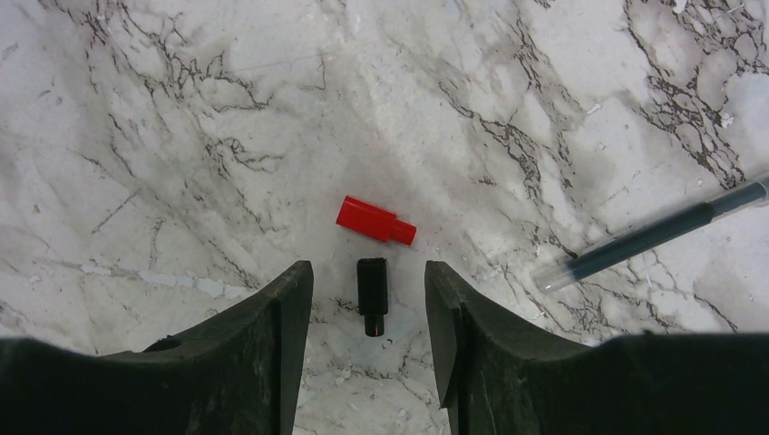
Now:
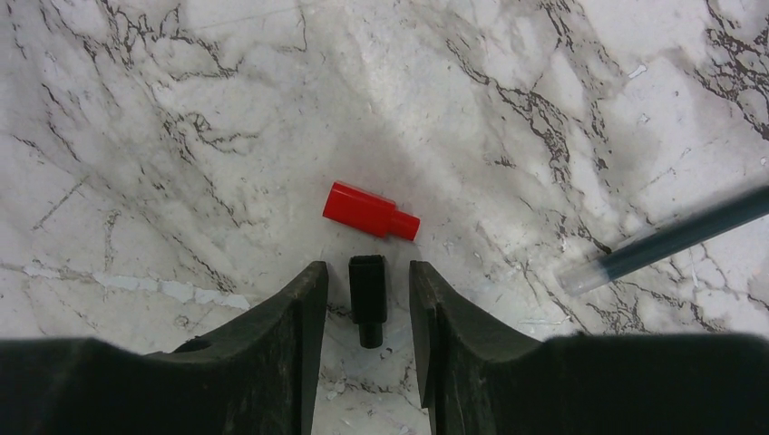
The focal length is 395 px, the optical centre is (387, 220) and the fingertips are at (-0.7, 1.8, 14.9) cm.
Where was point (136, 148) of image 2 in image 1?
[182, 166]
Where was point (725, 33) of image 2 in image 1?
[663, 79]
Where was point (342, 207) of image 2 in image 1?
[352, 216]
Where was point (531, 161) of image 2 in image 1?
[509, 180]
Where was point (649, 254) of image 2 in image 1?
[609, 258]
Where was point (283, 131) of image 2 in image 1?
[304, 154]
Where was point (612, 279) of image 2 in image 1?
[578, 280]
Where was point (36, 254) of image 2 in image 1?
[92, 254]
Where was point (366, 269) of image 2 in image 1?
[371, 269]
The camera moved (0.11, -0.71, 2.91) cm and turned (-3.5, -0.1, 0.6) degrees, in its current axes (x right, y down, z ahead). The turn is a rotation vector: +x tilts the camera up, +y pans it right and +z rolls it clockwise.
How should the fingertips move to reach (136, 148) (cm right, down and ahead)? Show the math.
In image 1: (182, 166)
Lens distortion: small
With the camera's turn undone = (182, 166) rotated by (3.5, 0.1, -0.6) degrees = (180, 143)
Disparity in x = 180 − 136 = 44 px
Pixels from centre = 180 − 387 = -207 px
Depth = (focal length × move right − pixels from centre × move ahead) / disparity = (395 × 0.11 − (-207) × 2.91) / 44 = (43.45 − (-602.37)) / 44 = 645.82 / 44 = 14.7 cm
Right of the camera ≈ -9.5 cm
Down from the camera ≈ -2.7 cm
From the fingertips = (right, down, depth) − fingertips = (-9.5, -2.7, 14.7) − (-0.7, 1.8, 14.9) = (-8.8, -4.5, -0.2) cm
If I closed now, would that point be between the fingertips? no
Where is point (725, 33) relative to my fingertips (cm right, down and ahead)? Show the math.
In image 1: (663, 79)
Lens distortion: small
With the camera's turn undone = (663, 79) rotated by (3.5, 0.1, -0.6) degrees = (669, 48)
Disparity in x = 669 − 725 = -56 px
Pixels from centre = 669 − 387 = 282 px
Depth = (focal length × move right − pixels from centre × move ahead) / disparity = (395 × 0.11 − 282 × 2.91) / (-56) = (43.45 − 820.62) / (-56) = -777.17 / (-56) = 13.9 cm
Right of the camera ≈ 12.1 cm
Down from the camera ≈ -6.7 cm
From the fingertips = (right, down, depth) − fingertips = (12.1, -6.7, 13.9) − (-0.7, 1.8, 14.9) = (12.8, -8.5, -1.0) cm
If I closed now, would that point be between the fingertips? no
